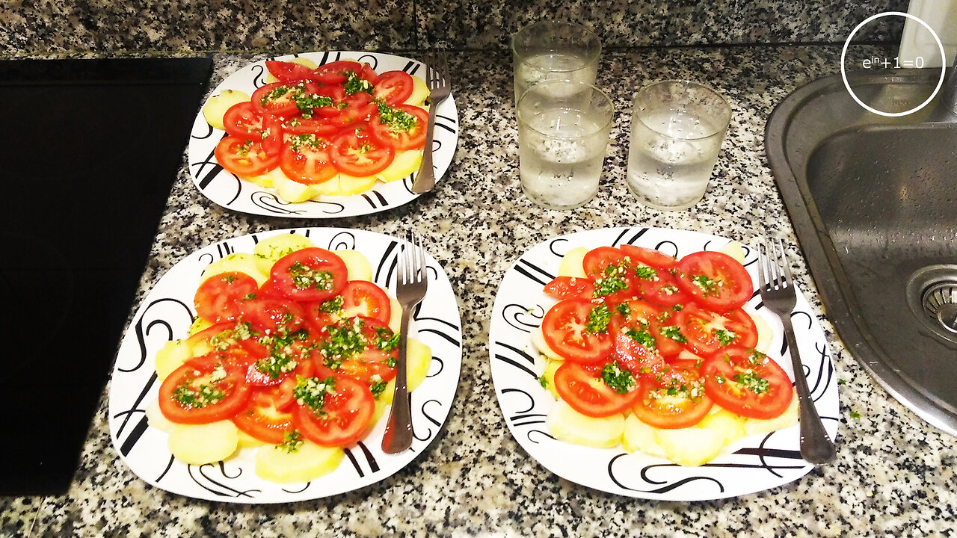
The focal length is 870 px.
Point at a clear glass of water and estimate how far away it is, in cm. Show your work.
Pixel: (675, 143)
Edge pixels: (658, 208), (690, 81)
Apparent size = √((690 − 658)² + (208 − 81)²) = 131 px
True size ≈ 11.8 cm
Distance from the camera = focal length × true size ÷ apparent size = 870 × 11.8 ÷ 131 = 78.4 cm
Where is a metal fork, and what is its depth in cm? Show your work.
Pixel: (783, 308)
Edge pixels: (768, 241), (821, 462)
Apparent size = √((821 − 768)² + (462 − 241)²) = 227 px
True size ≈ 17.6 cm
Distance from the camera = focal length × true size ÷ apparent size = 870 × 17.6 ÷ 227 = 67.5 cm
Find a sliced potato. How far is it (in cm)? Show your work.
Pixel: (297, 462)
Edge pixels: (256, 466), (342, 459)
Apparent size = √((342 − 256)² + (466 − 459)²) = 86 px
True size ≈ 5.9 cm
Distance from the camera = focal length × true size ÷ apparent size = 870 × 5.9 ÷ 86 = 59.7 cm
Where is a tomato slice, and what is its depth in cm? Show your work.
Pixel: (747, 383)
Edge pixels: (701, 365), (789, 401)
Apparent size = √((789 − 701)² + (401 − 365)²) = 95 px
True size ≈ 6.8 cm
Distance from the camera = focal length × true size ÷ apparent size = 870 × 6.8 ÷ 95 = 62.3 cm
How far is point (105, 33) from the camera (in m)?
0.942
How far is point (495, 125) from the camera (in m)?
0.873
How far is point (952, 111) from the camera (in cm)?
88.1
